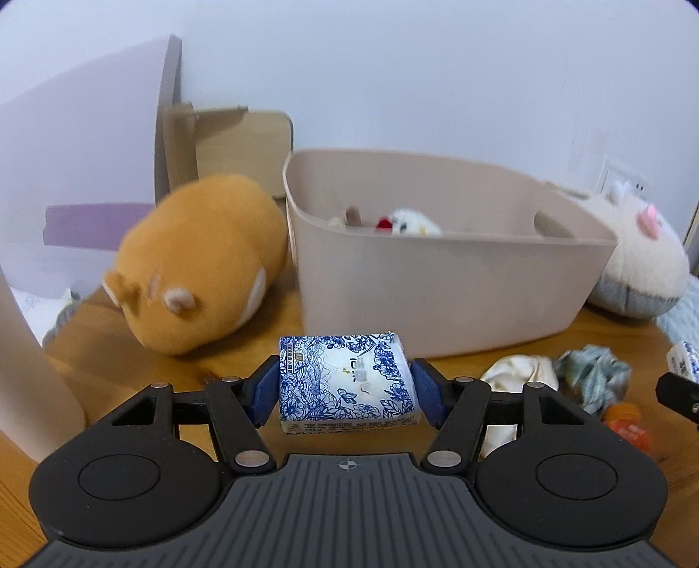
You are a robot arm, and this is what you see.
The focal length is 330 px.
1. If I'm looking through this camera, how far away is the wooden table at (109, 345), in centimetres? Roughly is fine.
22 cm
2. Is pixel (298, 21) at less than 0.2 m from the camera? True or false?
false
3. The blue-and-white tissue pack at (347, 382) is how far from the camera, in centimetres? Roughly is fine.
12 cm
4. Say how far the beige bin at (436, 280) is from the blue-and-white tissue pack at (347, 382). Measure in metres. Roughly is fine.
0.09 m
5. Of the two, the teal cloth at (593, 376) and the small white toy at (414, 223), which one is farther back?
the small white toy
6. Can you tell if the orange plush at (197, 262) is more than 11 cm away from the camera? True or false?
true
